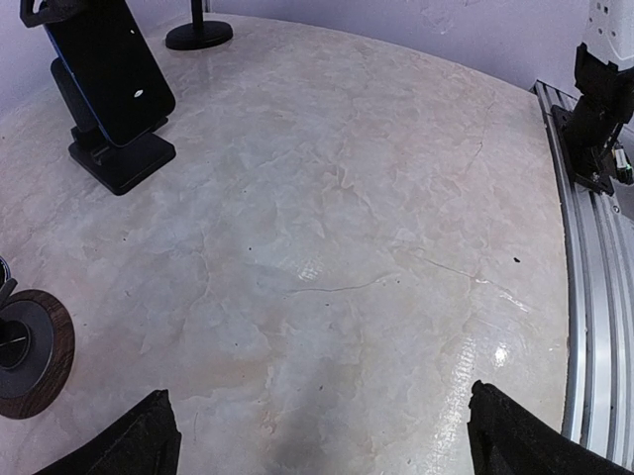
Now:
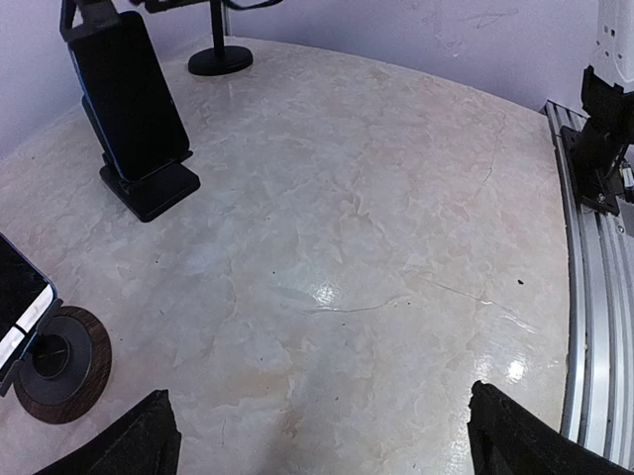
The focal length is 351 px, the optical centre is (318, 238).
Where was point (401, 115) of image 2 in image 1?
[387, 88]
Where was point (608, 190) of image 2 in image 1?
[603, 169]
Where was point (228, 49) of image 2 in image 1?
[207, 24]
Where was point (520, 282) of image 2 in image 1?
[516, 260]
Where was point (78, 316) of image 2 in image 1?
[40, 300]
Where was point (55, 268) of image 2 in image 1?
[20, 250]
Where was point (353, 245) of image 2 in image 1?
[336, 219]
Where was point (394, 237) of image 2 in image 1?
[381, 210]
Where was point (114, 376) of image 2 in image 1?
[77, 365]
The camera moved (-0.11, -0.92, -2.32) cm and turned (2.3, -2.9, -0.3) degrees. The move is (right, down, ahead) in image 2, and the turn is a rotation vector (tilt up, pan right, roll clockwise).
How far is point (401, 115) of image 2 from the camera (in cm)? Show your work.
Match in image 1: (387, 88)
Lens distortion: too large to triangulate
Depth ≈ 43.1 cm
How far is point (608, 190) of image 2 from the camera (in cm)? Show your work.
Match in image 1: (603, 169)
Lens distortion: too large to triangulate
Depth ≈ 34.2 cm
